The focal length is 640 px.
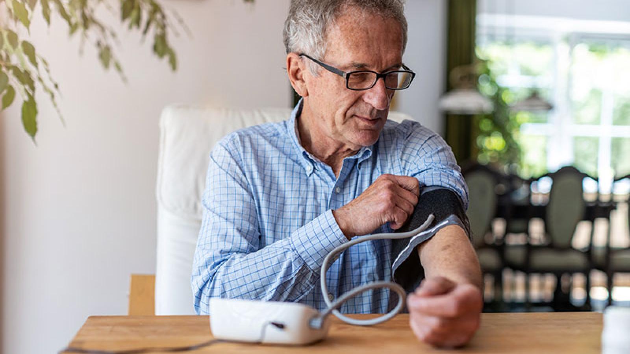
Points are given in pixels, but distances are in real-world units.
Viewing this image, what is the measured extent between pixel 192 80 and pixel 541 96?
4519 millimetres

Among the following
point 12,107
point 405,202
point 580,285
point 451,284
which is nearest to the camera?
point 451,284

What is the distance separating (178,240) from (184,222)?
46mm

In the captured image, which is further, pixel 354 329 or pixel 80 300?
pixel 80 300

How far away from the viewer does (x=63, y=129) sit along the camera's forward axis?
6.66 ft

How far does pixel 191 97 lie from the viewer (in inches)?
84.6

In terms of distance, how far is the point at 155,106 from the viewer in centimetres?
210

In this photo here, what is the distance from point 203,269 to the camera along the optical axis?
1.12m

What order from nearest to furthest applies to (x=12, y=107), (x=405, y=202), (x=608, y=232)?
(x=405, y=202)
(x=12, y=107)
(x=608, y=232)

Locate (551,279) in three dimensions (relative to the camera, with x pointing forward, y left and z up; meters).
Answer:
(5.72, -2.13, -0.93)

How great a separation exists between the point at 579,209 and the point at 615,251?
0.35 m

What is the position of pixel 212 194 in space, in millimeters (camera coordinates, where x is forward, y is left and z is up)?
(1222, 196, -34)

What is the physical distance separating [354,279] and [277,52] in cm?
117

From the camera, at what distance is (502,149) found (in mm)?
5816

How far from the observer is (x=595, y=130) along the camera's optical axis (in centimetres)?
629

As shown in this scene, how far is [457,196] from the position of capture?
3.54ft

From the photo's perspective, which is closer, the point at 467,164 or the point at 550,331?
the point at 550,331

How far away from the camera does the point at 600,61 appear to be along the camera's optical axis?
6.25 metres

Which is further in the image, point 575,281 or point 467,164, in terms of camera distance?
point 575,281

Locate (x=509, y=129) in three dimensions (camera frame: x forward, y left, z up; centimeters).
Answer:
(571, -175, 43)

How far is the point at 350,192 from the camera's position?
126cm

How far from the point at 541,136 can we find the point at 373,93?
5.54 meters

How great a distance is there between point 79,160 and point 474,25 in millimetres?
4593
